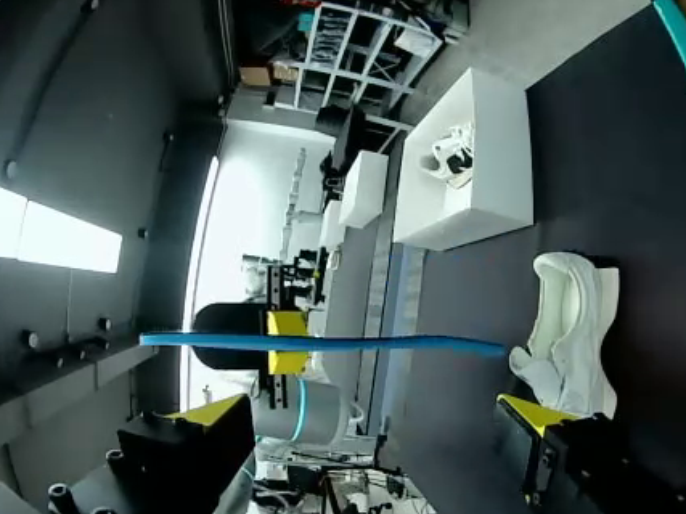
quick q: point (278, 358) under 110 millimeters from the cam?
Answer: No.
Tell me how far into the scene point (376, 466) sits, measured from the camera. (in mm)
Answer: 1845 millimeters.
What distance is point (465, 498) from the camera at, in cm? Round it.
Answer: 55 centimeters.
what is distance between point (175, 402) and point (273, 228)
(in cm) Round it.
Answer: 307 centimeters.
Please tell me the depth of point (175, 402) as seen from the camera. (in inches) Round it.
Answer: 173 inches.
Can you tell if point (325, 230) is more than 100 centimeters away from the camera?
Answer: Yes.
